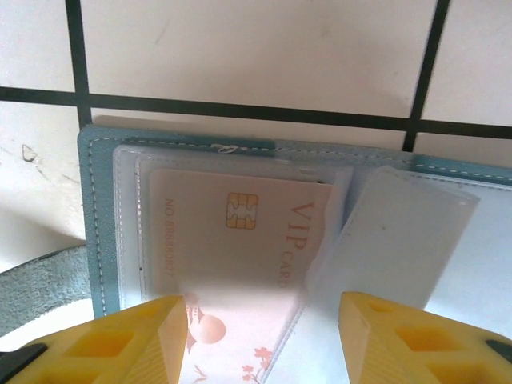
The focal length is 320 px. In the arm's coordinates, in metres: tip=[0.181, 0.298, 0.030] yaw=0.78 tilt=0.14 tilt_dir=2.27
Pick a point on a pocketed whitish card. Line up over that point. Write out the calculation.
Pocketed whitish card: at (235, 240)
Going straight down, the gripper lands at: (262, 295)
Gap right in the picture ≈ -0.007 m
Gap up in the picture ≈ 0.020 m
Picture right, in the arm's axes = (cos(yaw), sin(yaw)) = (cos(0.78), sin(0.78)) = (0.711, 0.703)
Picture up, in the arm's axes = (-sin(yaw), cos(yaw)) = (-0.703, 0.711)
Move = gap right × picture right + gap up × picture up = -0.007 × (0.711, 0.703) + 0.020 × (-0.703, 0.711) = (-0.019, 0.009) m
New position = tip + move = (0.181, 0.298) + (-0.019, 0.009) = (0.162, 0.307) m
Length of the move = √((-0.019)² + 0.009²) = 0.021 m
Lined up before moving (within 0.02 m)? 0.021 ≥ 0.02, so no
